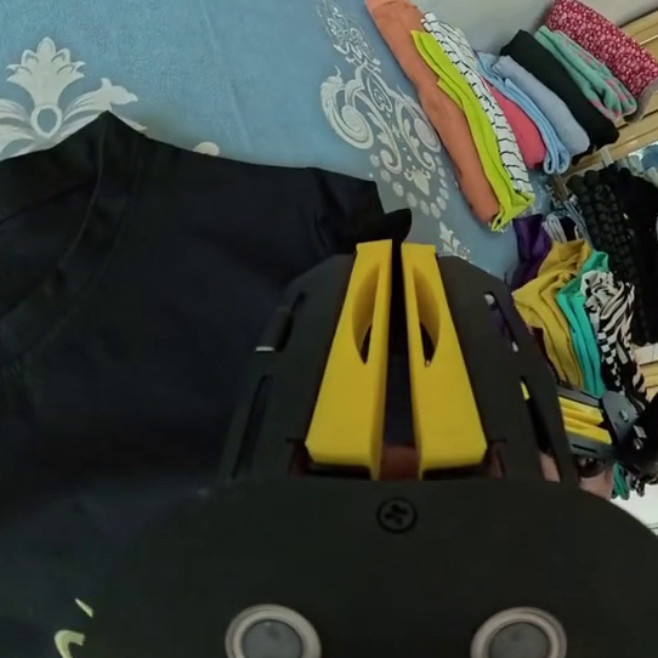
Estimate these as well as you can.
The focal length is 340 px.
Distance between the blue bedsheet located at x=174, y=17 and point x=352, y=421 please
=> 14.8 in
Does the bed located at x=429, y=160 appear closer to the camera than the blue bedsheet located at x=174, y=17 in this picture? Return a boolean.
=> false
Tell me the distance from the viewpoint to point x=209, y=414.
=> 8.3 in
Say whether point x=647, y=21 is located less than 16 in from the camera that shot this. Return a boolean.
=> false
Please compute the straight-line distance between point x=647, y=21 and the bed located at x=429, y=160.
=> 60.6 in
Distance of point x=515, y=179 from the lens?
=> 17.5 in
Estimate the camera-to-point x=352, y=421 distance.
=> 2.8 in
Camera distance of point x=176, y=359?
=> 8.1 in
